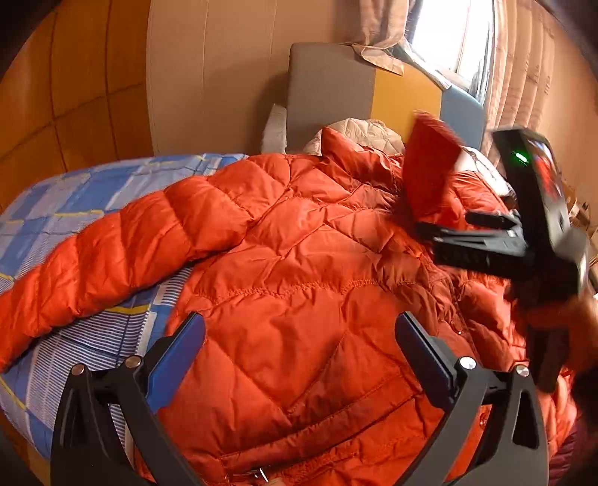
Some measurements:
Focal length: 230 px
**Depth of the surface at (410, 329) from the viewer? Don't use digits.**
nine centimetres

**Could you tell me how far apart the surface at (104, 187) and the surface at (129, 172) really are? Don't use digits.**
six centimetres

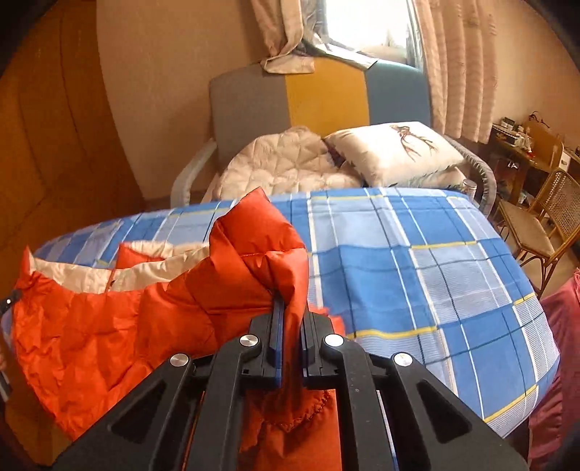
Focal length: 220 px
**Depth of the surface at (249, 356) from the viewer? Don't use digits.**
seven centimetres

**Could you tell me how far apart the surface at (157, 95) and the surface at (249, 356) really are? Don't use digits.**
one hundred sixty-one centimetres

